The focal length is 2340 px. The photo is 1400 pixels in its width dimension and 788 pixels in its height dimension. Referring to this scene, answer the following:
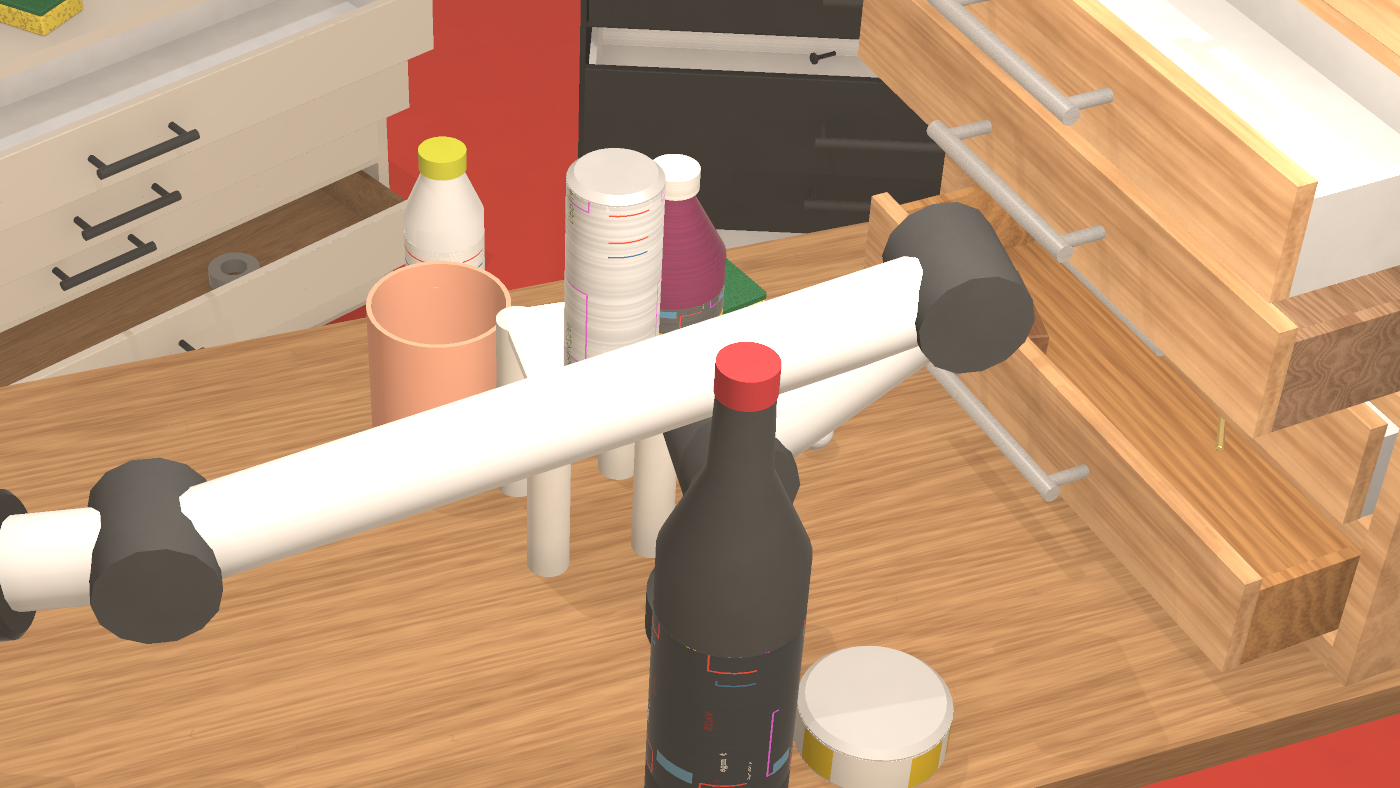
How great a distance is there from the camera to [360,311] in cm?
290.3

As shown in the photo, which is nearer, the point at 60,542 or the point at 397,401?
the point at 60,542

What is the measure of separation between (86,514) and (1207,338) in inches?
22.51

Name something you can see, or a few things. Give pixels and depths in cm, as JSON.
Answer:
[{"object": "bottle", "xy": [730, 600], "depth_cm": 110.0}]

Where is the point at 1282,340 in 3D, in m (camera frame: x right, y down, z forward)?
(0.288, -0.026, 1.157)

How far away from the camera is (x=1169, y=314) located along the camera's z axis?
1.233m

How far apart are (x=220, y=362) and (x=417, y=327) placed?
0.502ft

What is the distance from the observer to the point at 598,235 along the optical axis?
1.238 m

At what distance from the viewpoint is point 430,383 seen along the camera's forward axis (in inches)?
54.29

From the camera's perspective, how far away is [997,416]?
1473 millimetres

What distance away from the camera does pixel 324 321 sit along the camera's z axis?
2876mm

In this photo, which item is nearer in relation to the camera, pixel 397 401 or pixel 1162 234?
pixel 1162 234

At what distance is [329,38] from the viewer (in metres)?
2.482

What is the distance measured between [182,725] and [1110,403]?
0.614m

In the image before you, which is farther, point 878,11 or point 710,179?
point 710,179

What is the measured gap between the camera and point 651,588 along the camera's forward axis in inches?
52.17

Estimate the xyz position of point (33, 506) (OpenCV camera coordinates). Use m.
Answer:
(-0.400, 0.067, 1.404)

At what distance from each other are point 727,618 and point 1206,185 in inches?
12.59
